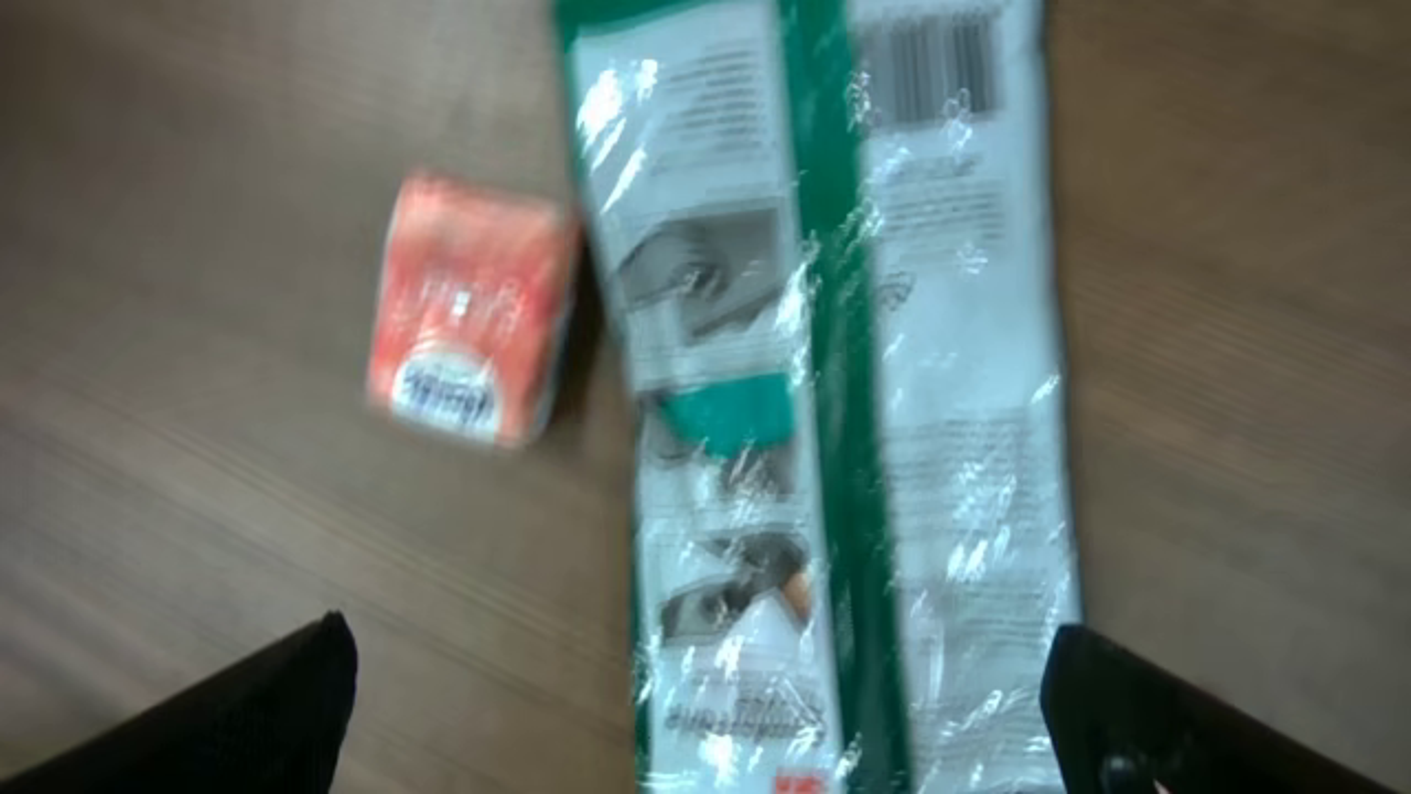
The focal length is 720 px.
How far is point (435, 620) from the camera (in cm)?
26.1
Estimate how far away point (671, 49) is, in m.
0.206
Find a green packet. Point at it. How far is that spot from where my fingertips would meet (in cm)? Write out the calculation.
Where the fingertips would meet: pixel (697, 657), depth ≈ 9.5 cm
Green packet: pixel (810, 131), depth ≈ 20.0 cm
Forward = object depth - fingertip depth = 20.0 - 9.5 = 10.5 cm
Right of the fingertips ≈ 3.1 cm
Down from the fingertips ≈ -10.9 cm
Straight-line distance = sqrt(forward^2 + right^2 + down^2) = sqrt(10.5^2 + 3.1^2 + (-10.9)^2) = 15.4 cm
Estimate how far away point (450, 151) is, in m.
0.238
